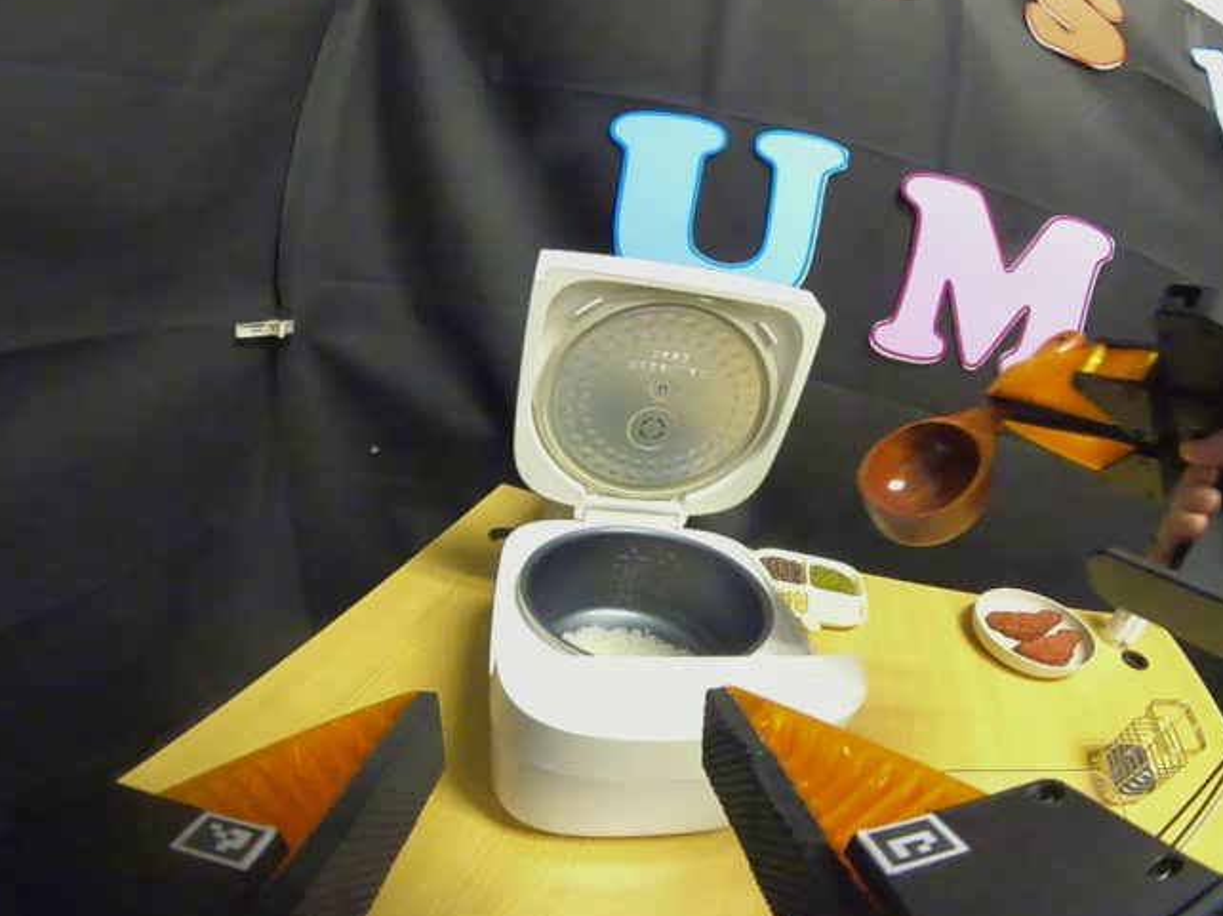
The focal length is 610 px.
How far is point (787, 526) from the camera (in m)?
0.890
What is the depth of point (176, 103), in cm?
57.8
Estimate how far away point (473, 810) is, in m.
0.353
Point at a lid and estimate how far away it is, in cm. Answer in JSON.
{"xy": [669, 347], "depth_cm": 48.1}
